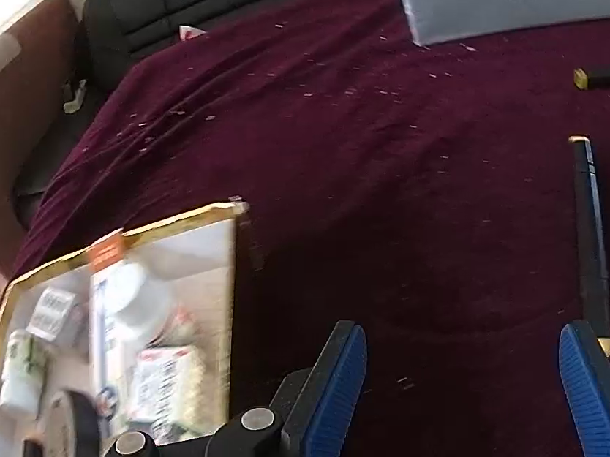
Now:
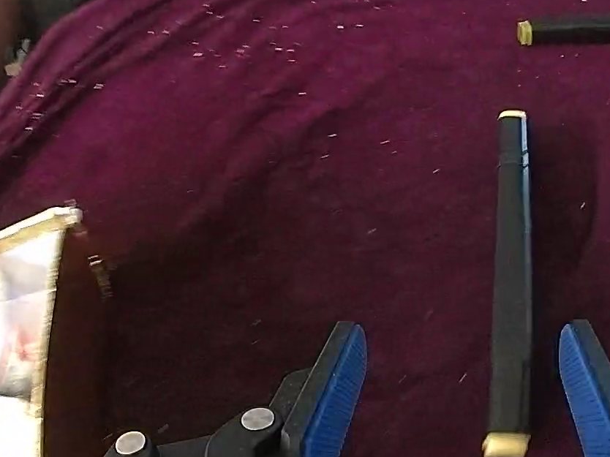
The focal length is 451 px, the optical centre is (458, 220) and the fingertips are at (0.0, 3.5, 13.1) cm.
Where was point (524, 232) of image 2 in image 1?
[596, 219]
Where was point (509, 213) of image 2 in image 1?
[584, 206]
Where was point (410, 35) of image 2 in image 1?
[491, 82]
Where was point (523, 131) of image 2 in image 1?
[588, 150]
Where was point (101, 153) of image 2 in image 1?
[226, 171]
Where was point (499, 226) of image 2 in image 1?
[578, 215]
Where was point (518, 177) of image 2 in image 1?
[588, 181]
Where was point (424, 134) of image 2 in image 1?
[514, 155]
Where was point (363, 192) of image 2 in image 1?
[475, 196]
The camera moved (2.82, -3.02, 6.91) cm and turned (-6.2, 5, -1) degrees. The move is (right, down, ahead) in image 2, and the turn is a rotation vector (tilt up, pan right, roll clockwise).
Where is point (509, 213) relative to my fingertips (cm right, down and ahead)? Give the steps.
Match in image 1: (584, 206)
Lens distortion: small
With the camera's turn undone = (584, 206) rotated by (6.2, -5, 1) degrees = (544, 159)
Disparity in y = 159 - 213 = -54 px
Pixels from centre = 159 - 220 = -61 px
Depth = (focal length × move down - pixels from centre × move ahead) / disparity = (451 × (-3.02) - (-61) × 6.91) / (-54) = (-1362.02 - (-421.51)) / (-54) = -940.51 / (-54) = 17.4 cm
Right of the camera = (x - centre x) × depth / focal length = (509 - 458) × 17.4 / 451 = 2.0 cm
Down from the camera = (y - centre y) × depth / focal length = (213 - 220) × 17.4 / 451 = -0.3 cm
Offset = (right, down, depth) - fingertips = (2.0, -0.3, 17.4) - (0.0, 3.5, 13.1) = (2.0, -3.8, 4.3) cm
Between the fingers? no
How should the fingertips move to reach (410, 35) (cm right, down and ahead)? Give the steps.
Match in image 1: (491, 82)
Lens distortion: too large to triangulate
Estimated depth ≈ 25.7 cm
Right of the camera ≈ -2.9 cm
Down from the camera ≈ -11.3 cm
Offset = (right, down, depth) - fingertips = (-2.9, -11.3, 25.7) - (0.0, 3.5, 13.1) = (-2.9, -14.8, 12.6) cm
Between the fingers? no
